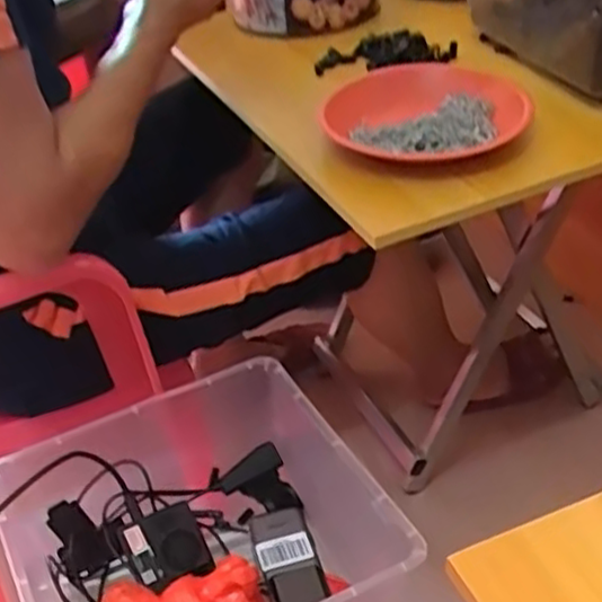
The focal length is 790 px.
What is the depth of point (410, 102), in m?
0.74
